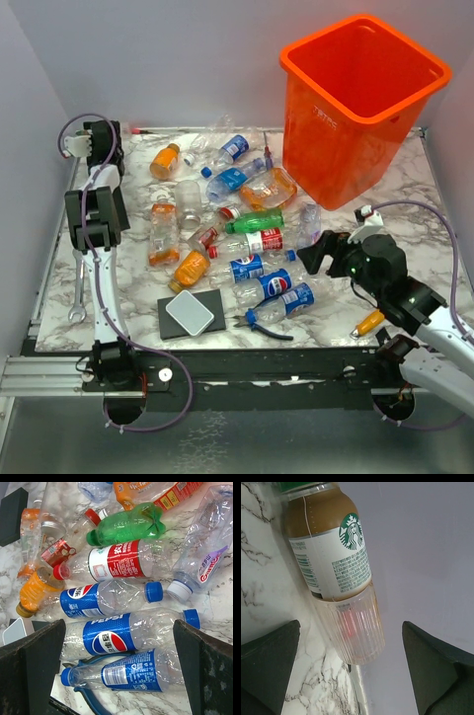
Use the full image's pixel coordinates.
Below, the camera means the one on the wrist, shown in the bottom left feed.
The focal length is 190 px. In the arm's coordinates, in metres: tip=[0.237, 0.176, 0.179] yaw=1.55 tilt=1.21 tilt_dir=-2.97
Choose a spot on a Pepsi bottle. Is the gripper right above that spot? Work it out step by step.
Pepsi bottle: pixel (129, 637)
Spot straight below the gripper: (166, 639)
Error right in the image: about -0.047 m
Error up in the image: about 0.003 m
Image right, in the arm's axes = (cos(yaw), sin(yaw)) = (cos(1.55), sin(1.55)) = (0.021, 1.000)
Image up, in the arm's axes = (-sin(yaw), cos(yaw)) = (-1.000, 0.021)
Move = error right * image right + error up * image up = -0.047 * (0.021, 1.000) + 0.003 * (-1.000, 0.021) = (-0.004, -0.047) m
Target = tip + move = (0.237, 0.176) + (-0.004, -0.047) = (0.233, 0.129) m
Distance to move = sqrt((-0.004)^2 + (-0.047)^2) = 0.047 m
Lined up (within 0.02 m)? 0.047 >= 0.02, so no
